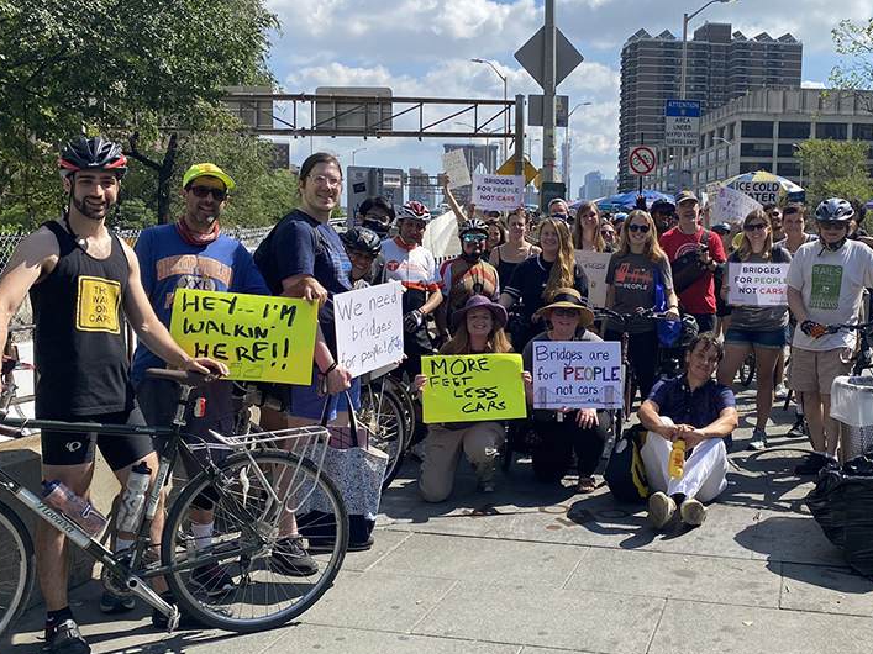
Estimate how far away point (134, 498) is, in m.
4.246
